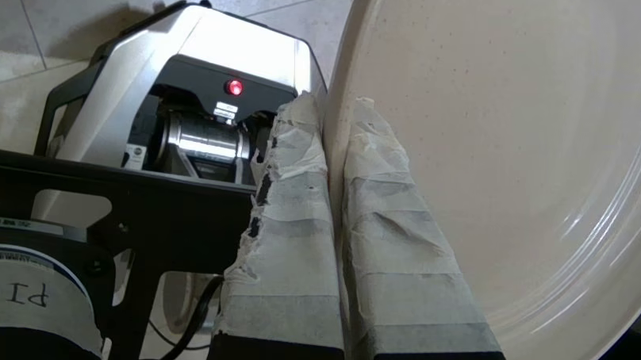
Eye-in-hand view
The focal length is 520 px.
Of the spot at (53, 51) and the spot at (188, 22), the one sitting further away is the spot at (53, 51).
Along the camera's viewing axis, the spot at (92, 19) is 0.974 metres out.
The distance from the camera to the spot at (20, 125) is 0.970 metres.
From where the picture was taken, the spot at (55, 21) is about 0.945 metres away.
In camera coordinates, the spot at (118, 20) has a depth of 0.996 metres.
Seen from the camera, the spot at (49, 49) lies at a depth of 0.955 metres.
